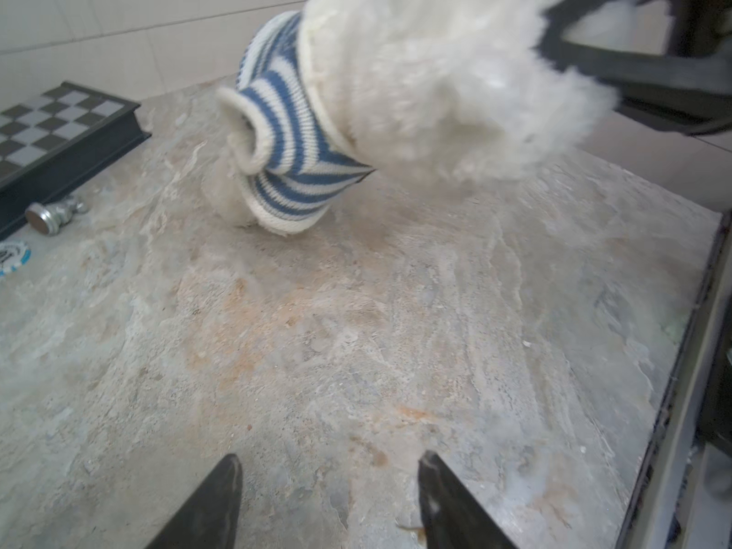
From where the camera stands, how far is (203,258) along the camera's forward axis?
0.960 ft

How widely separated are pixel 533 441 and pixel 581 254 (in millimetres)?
231

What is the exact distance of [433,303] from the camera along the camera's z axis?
1.009ft

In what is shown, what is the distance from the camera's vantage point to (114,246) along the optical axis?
0.28 metres

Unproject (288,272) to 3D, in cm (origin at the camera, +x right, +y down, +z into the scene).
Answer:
(-7.9, -0.1, 29.9)

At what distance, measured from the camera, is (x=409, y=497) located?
0.20m

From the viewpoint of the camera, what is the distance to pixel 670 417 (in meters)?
0.28

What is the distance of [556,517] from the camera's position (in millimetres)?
216

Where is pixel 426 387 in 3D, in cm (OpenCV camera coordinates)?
(4.7, 8.7, 25.3)

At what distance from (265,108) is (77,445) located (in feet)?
0.78

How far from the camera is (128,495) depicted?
17.1 centimetres

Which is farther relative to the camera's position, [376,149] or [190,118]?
[190,118]

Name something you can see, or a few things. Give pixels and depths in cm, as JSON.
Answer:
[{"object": "blue-rimmed chip", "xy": [6, 257], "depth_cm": 25.1}, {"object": "blue-and-white striped shirt", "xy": [290, 156], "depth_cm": 17.0}]

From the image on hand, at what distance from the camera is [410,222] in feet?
1.23

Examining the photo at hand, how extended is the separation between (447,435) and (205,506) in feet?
0.67

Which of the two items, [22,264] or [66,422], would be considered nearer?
[66,422]

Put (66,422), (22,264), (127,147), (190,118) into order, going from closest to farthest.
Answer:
(66,422), (22,264), (127,147), (190,118)

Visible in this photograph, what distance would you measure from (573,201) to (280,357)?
43.2 cm
